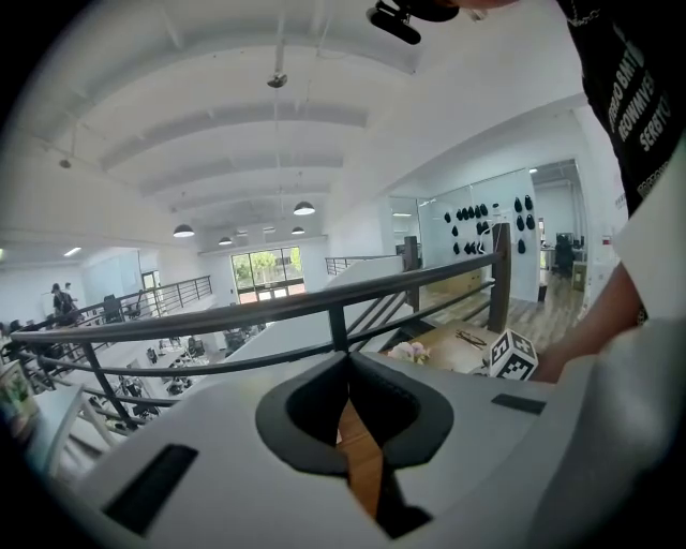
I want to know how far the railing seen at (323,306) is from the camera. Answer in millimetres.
It's 590 mm away.
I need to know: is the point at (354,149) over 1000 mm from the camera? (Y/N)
Y.
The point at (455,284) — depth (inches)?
126.1 in, roughly.
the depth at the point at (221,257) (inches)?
It's about 201.5 in away.
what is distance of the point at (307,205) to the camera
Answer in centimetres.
362.7 cm.
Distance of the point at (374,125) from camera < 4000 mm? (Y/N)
Y.
